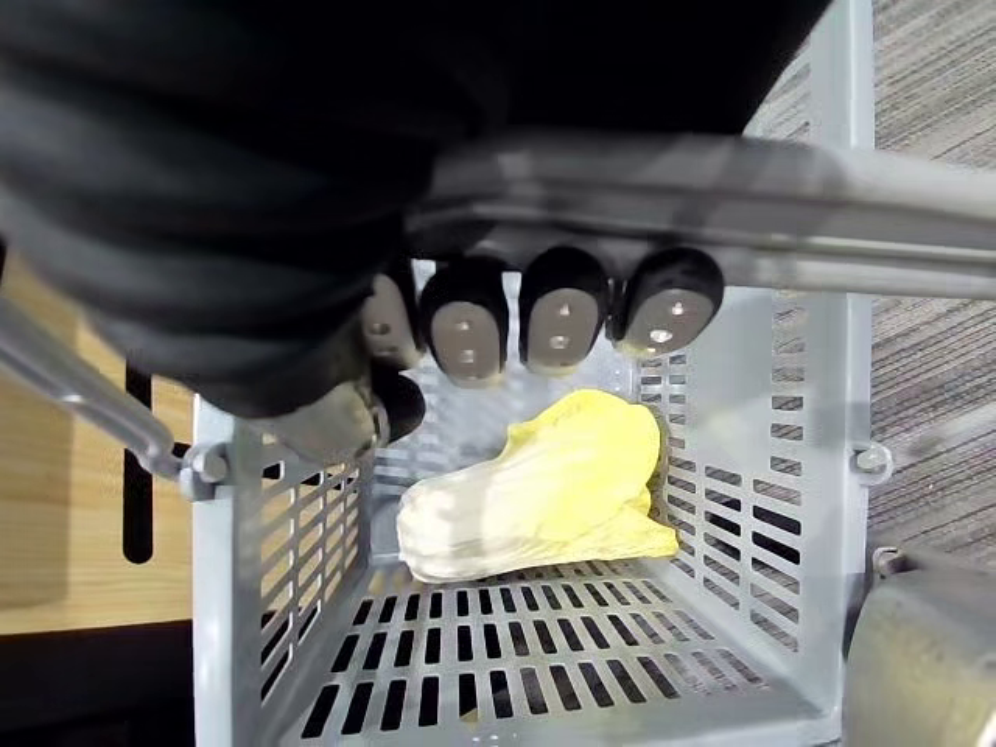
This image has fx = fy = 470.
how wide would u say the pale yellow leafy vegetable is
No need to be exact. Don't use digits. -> Nine centimetres
